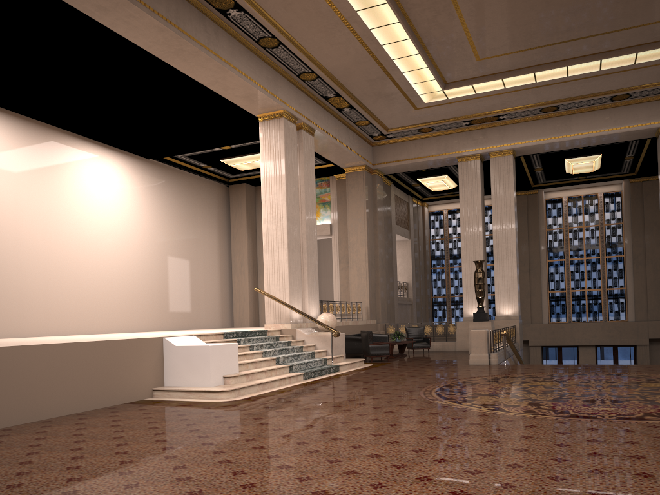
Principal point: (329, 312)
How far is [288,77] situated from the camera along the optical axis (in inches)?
552

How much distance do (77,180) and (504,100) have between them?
1212cm

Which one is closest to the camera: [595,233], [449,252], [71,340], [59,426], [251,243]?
[59,426]

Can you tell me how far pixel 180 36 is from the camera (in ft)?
33.6

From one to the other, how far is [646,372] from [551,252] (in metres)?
14.9

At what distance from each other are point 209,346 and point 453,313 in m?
18.7

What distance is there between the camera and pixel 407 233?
24.0m

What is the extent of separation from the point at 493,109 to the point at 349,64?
5.57 metres

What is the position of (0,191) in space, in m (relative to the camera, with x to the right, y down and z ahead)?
(-7.62, -2.82, 13.15)

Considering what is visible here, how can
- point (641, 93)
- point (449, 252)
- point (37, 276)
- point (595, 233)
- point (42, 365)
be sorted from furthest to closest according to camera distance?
1. point (449, 252)
2. point (595, 233)
3. point (641, 93)
4. point (37, 276)
5. point (42, 365)

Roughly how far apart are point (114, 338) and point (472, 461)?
715cm

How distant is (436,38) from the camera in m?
12.8

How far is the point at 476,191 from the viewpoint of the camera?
60.5ft

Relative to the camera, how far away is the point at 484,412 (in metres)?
6.82

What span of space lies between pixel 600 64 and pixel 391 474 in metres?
13.9

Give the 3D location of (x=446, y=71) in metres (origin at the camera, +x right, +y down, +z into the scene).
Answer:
(2.99, -6.20, 14.62)

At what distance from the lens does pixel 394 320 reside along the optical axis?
21.6 m

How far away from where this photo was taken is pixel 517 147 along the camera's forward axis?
1776 centimetres

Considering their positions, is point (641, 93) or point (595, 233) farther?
point (595, 233)

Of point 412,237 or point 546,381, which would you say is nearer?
point 546,381

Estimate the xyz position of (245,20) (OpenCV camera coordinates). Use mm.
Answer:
(-1694, -5876, 11437)

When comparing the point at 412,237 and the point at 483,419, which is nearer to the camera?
the point at 483,419

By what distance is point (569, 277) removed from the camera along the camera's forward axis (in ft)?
79.0
